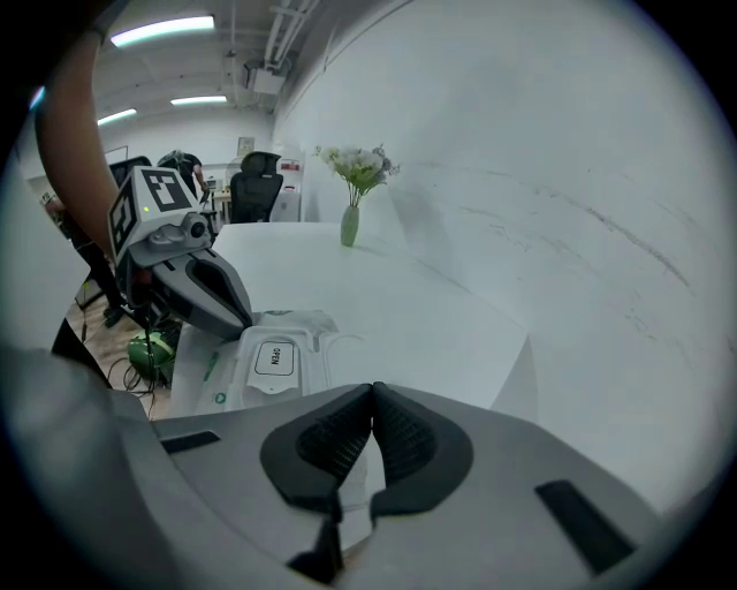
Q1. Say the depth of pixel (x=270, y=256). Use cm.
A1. 43.2 cm.

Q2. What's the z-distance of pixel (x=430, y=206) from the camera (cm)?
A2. 54.2 cm.

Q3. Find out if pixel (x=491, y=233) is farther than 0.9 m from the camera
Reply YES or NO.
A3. NO.

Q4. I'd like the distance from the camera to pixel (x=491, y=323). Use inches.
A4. 14.4 in.

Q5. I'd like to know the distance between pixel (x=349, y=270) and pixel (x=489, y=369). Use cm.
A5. 37.4 cm.

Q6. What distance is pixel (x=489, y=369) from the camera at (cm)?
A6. 25.1 cm.

